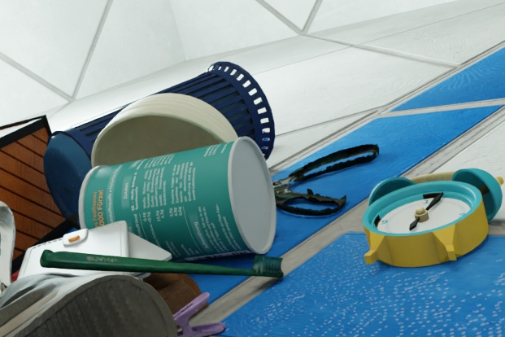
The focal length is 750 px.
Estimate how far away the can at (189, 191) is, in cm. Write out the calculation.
Endpoints: (77, 213), (274, 194)
Physical size ≈ 17.3 cm
Size in the image = √((274 - 77)² + (213 - 194)²) = 198 px
Distance = focal length · physical size / size in the image = 750 · 17.3 / 198 = 65.5 cm
